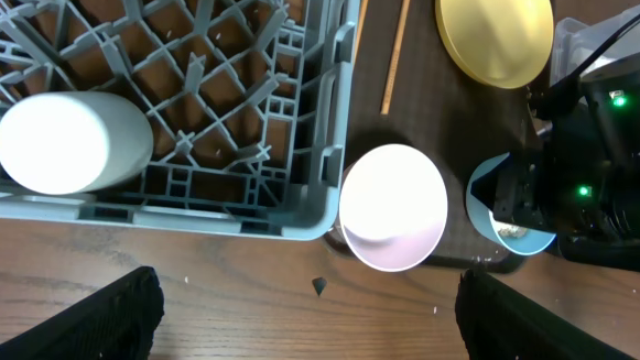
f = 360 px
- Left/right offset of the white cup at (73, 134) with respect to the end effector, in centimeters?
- From here, 12.8 cm left.
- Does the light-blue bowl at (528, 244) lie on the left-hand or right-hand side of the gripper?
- For the light-blue bowl at (528, 244), it's right.
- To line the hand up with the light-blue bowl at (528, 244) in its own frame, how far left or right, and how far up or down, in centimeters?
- Move the gripper 25.0 cm right and 18.5 cm down.
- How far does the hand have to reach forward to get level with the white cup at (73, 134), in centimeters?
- Something like 11.3 cm.
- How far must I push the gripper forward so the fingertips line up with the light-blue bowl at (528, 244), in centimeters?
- 24.5 cm forward.
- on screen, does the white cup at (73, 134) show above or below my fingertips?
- In the picture, the white cup at (73, 134) is above the fingertips.
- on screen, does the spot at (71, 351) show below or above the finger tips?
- The spot at (71, 351) appears below the finger tips in the camera image.
